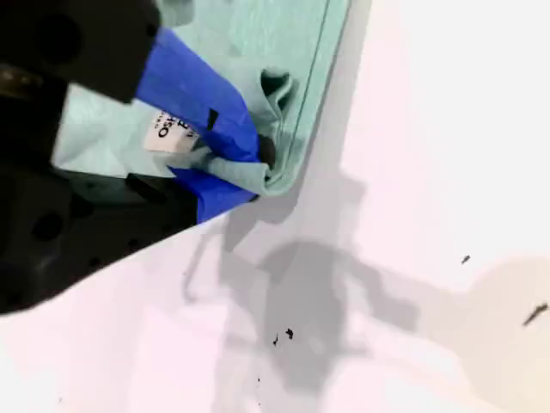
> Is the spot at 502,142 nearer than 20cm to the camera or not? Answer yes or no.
Yes.
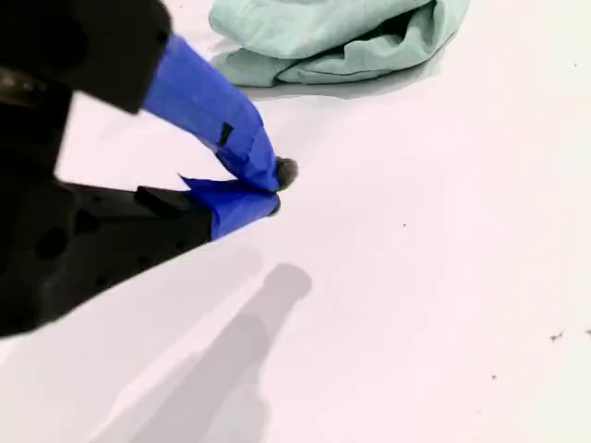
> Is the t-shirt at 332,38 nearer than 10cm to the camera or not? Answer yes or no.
No.
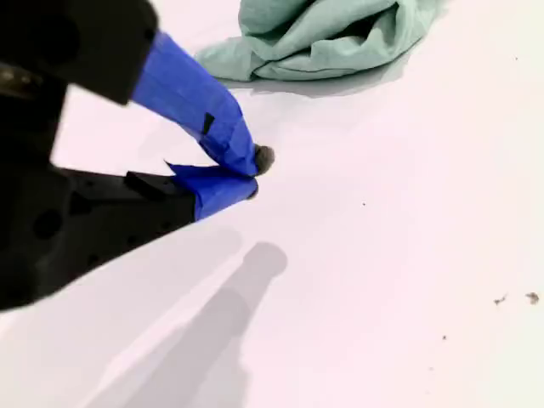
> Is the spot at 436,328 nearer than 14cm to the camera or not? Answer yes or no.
Yes.
